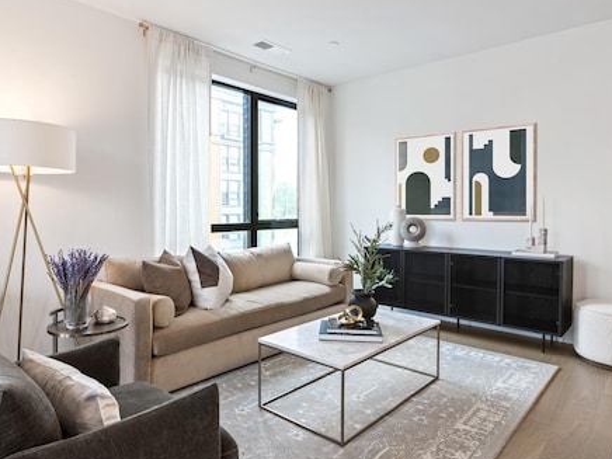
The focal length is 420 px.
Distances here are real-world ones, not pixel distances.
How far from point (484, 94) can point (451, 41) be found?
0.65 metres

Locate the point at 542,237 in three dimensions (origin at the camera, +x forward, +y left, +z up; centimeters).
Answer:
(378, -206, -7)

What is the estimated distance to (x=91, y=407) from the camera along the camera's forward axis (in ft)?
3.92

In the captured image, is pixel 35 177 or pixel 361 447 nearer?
pixel 361 447

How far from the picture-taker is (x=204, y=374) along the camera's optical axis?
9.53 ft

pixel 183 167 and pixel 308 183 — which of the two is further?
pixel 308 183

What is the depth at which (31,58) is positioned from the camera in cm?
287

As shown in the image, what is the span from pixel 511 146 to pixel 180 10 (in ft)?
10.4

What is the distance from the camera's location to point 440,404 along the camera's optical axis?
2660 mm

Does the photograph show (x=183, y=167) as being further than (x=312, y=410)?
Yes

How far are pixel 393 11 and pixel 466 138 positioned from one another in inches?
62.7

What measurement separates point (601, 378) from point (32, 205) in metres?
4.23

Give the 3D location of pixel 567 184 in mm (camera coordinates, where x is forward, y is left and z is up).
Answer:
(3806, -2301, 400)

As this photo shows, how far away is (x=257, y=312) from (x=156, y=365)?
33.8 inches

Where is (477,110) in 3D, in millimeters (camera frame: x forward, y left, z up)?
(4246, -1706, 1193)

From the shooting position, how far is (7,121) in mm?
2282

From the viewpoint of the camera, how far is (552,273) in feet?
11.9

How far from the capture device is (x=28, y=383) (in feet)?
3.62

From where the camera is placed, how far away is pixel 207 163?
3925 mm

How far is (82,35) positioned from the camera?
10.2ft

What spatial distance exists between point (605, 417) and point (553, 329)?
112 cm

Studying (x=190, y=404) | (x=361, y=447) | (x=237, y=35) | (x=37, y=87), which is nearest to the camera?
(x=190, y=404)

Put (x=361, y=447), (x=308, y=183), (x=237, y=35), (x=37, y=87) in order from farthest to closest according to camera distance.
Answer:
(x=308, y=183) → (x=237, y=35) → (x=37, y=87) → (x=361, y=447)
